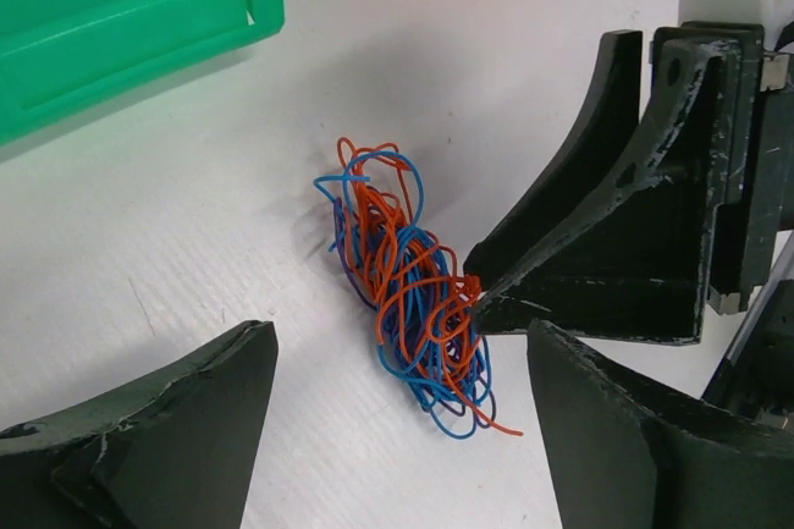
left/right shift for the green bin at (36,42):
4 inches to the left.
